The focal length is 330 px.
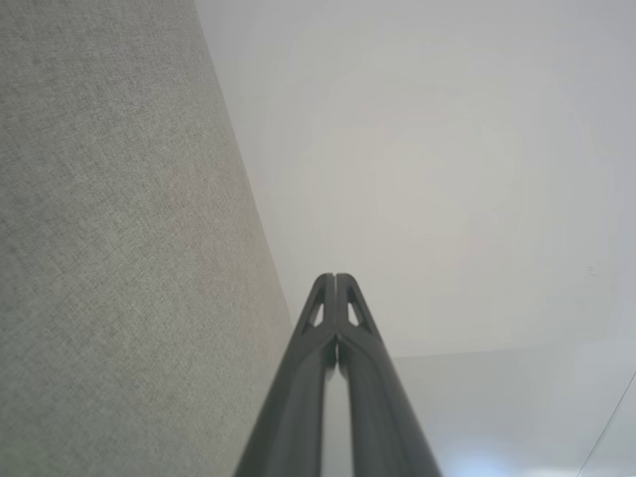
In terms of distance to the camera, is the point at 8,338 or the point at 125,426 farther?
the point at 125,426

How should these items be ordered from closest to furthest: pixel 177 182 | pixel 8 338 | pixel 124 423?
1. pixel 8 338
2. pixel 124 423
3. pixel 177 182

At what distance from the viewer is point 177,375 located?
22.9cm

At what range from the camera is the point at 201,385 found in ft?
0.83

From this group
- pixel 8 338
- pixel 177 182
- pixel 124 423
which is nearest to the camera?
pixel 8 338

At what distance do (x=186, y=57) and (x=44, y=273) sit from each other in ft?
0.74

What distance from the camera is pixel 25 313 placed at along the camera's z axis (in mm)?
140

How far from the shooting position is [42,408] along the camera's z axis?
0.471 feet

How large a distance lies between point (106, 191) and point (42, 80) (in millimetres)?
59

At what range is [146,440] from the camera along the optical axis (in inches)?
7.85

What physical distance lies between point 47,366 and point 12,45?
0.464ft

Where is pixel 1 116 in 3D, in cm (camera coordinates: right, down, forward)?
(-13.1, -5.0, 13.6)

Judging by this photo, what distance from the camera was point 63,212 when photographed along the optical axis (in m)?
0.16

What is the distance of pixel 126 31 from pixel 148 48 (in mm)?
21

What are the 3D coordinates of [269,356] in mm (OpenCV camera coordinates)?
(-57, 144, 405)

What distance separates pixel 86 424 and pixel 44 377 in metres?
0.04

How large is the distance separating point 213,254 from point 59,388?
151mm

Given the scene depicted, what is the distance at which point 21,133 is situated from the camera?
14.3cm

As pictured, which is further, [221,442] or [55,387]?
[221,442]

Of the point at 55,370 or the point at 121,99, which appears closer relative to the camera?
the point at 55,370

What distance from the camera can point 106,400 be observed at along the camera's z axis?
0.17m

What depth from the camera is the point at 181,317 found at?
9.38 inches

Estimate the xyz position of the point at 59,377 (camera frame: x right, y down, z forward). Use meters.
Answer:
(-0.116, 0.063, 0.152)
